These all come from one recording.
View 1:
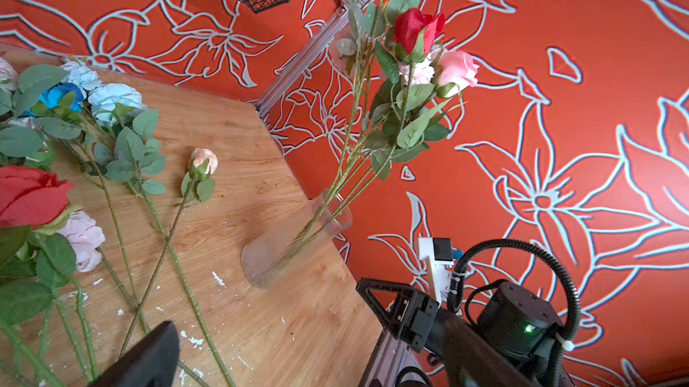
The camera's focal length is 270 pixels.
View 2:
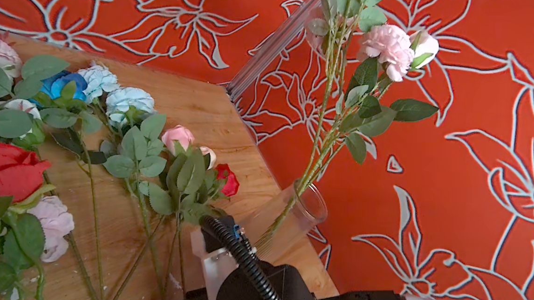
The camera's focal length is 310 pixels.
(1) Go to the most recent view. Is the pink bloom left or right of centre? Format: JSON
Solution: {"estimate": "right"}
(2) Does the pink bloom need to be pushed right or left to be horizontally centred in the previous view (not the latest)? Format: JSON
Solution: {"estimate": "left"}
